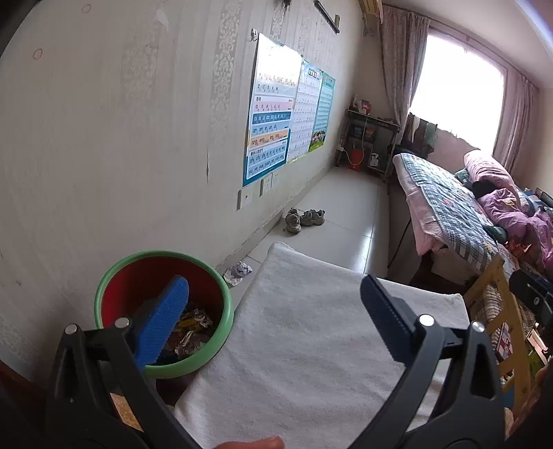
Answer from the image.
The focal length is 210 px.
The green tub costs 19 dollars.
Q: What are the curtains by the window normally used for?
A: They are used to block light and give privacy.
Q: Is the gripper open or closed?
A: The gripper is open.
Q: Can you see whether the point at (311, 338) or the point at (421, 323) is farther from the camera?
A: point at (311, 338)
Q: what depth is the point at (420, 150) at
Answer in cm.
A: 219.8
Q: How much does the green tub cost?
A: 19 dollars
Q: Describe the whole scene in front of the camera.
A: The photo shows a room with a pale table in the foreground and a round tub with some items inside it to the left. Calendars or posters hang on the left wall, and a pair of shoes sits on the tiled floor. On the right there is a bed with patterned and pink bedding near a bright window with curtains.
